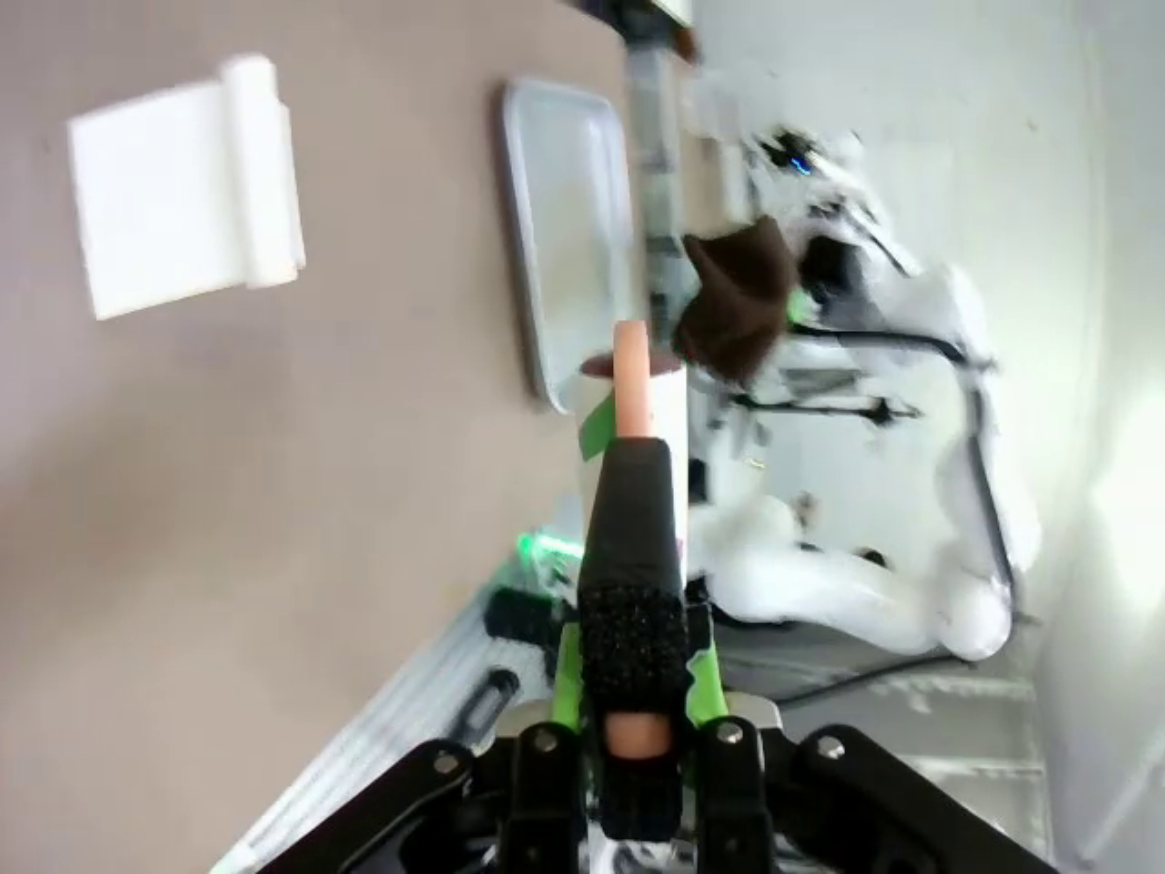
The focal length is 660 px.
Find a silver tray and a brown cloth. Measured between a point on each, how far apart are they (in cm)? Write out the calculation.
Silver tray: at (565, 132), depth ≈ 74.2 cm
Brown cloth: at (734, 319), depth ≈ 55.6 cm
Offset in the image plane ≈ 31.2 cm
Depth offset = 74.2 − 55.6 = 18.6 cm
Total distance = √(offset in the image plane² + depth offset²) = √(31.2² + 18.6²) = 36.3 cm
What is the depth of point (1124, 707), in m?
2.06
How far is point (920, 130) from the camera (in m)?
2.97
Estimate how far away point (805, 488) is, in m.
3.87
